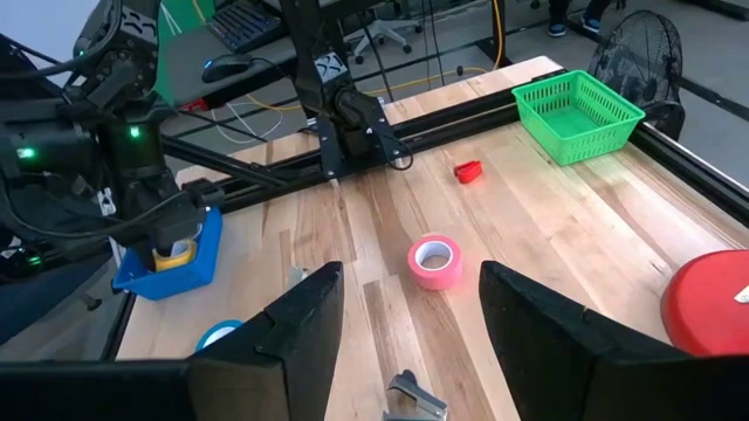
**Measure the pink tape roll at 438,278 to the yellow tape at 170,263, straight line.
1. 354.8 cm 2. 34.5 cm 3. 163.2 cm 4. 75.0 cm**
2. 34.5 cm

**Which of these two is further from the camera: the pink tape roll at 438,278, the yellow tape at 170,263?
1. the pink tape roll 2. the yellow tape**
2. the yellow tape

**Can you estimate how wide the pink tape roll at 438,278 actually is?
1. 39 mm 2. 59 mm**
2. 59 mm

